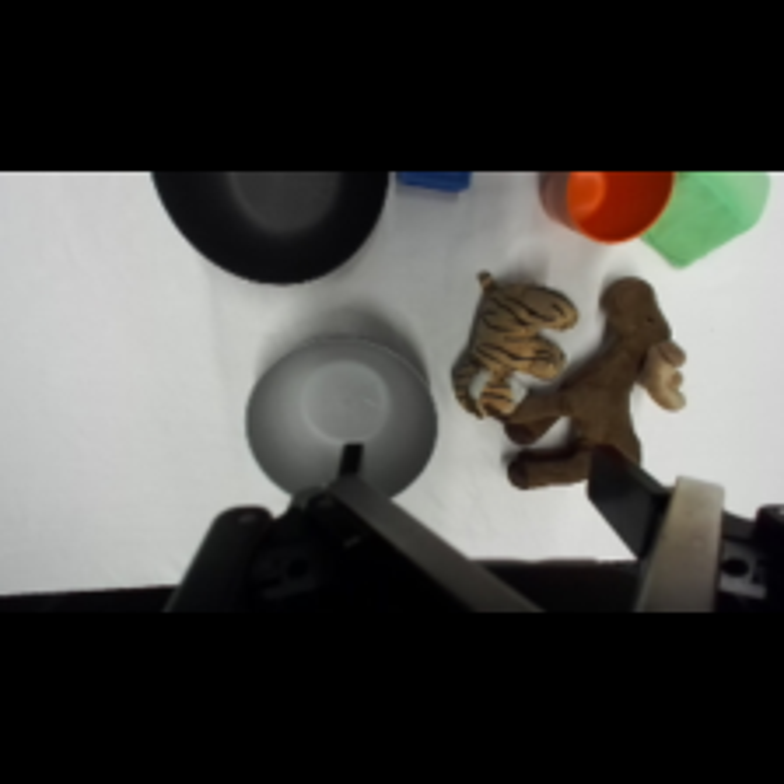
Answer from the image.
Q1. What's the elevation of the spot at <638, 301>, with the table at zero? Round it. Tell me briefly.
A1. It's 3 cm up.

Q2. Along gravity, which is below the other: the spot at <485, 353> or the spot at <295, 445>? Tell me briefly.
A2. The spot at <295, 445> is lower.

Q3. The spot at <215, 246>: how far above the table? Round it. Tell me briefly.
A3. It's 4 cm up.

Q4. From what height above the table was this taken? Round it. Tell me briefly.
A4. It's 42 cm up.

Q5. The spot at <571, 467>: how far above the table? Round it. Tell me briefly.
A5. Its height is 4 cm.

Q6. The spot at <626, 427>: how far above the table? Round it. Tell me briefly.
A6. It's 5 cm up.

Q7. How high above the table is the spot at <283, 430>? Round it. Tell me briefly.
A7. It's 2 cm up.

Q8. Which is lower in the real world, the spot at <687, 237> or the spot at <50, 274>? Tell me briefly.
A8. It's the spot at <50, 274>.

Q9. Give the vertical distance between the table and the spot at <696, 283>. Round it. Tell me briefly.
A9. It's 0 cm up.

